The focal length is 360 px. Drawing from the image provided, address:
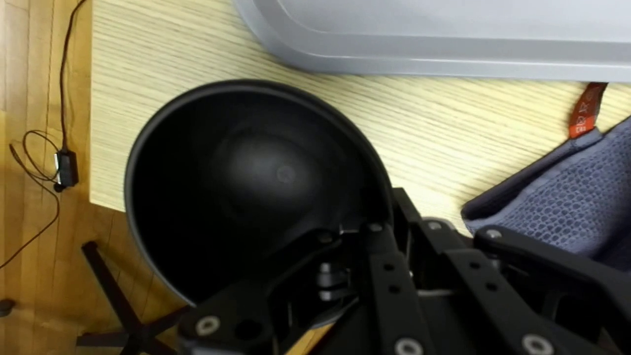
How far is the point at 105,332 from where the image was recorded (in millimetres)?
1464

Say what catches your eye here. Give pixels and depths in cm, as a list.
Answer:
- black bowl (236, 172): 18.8 cm
- dark blue-grey cloth (566, 197): 24.1 cm

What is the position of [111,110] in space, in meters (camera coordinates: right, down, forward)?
(-0.145, -0.044, 0.251)

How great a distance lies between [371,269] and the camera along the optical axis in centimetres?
9.5

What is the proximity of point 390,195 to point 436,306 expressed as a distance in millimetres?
61

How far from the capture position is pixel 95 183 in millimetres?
279

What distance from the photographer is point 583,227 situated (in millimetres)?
246

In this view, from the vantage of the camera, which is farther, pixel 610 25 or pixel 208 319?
pixel 610 25

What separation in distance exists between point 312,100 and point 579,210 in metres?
0.214

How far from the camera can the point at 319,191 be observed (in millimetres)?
193

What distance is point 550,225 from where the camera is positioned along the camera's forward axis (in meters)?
0.247

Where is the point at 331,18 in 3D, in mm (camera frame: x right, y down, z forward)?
(7, -92, 214)

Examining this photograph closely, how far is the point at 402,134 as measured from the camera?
247mm

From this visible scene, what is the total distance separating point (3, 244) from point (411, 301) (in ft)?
5.495

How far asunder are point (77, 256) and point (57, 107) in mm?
564

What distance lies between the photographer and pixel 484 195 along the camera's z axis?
0.262 m

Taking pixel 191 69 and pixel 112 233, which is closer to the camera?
pixel 191 69

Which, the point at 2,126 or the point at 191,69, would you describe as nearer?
the point at 191,69
